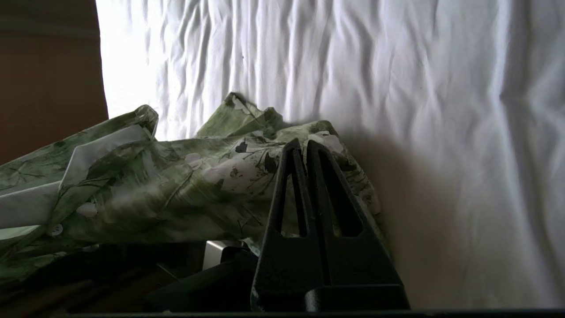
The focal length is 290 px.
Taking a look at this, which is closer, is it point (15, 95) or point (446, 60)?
point (446, 60)

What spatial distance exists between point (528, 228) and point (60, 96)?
1715mm

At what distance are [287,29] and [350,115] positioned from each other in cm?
16.0

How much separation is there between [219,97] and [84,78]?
1267mm

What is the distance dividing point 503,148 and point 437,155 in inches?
2.40

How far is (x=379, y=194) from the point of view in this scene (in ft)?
1.220

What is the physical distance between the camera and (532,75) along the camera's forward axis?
26.3 centimetres

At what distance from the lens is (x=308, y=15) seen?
15.41 inches

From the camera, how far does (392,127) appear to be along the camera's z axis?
0.350 metres

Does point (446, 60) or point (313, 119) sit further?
point (313, 119)

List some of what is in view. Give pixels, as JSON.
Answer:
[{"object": "shirt", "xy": [176, 181]}]

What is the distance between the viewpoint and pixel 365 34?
13.74 inches

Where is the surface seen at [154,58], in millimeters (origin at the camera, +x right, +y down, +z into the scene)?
(-298, -232, 645)

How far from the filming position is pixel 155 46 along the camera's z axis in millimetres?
636

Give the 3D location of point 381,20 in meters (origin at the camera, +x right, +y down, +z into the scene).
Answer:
(0.114, -0.165, 0.334)

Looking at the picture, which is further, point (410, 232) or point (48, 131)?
point (48, 131)

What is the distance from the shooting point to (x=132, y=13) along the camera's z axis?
26.37 inches

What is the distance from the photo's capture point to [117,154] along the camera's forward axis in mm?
320
